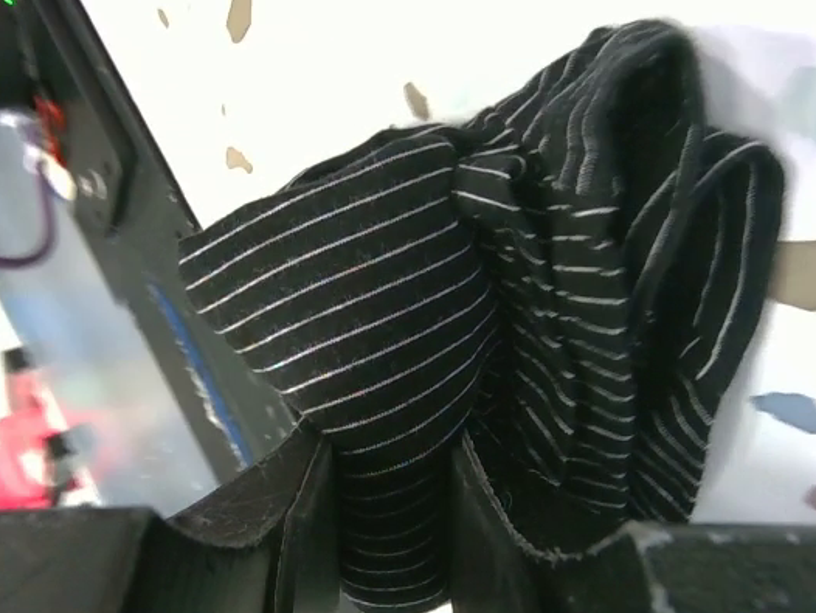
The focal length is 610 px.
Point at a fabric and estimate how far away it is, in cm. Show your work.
Pixel: (532, 280)
Edges: (306, 442), (780, 199)
Size in pixels = √((780 − 306)² + (442 − 199)²) = 533 px
Real size ≈ 8.6 cm
Depth = focal length × real size / size in pixels = 610 × 8.6 / 533 = 9.8 cm
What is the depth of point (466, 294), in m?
0.104
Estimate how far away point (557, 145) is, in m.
0.094
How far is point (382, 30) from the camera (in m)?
0.142
